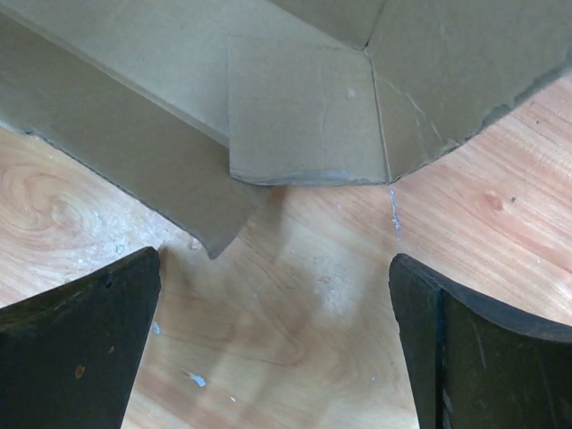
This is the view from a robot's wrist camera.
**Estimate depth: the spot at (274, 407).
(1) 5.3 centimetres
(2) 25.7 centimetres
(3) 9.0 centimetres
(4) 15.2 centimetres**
(4)

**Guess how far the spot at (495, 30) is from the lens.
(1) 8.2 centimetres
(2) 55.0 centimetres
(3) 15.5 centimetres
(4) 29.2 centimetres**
(1)

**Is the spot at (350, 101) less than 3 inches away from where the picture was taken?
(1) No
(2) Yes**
(1)

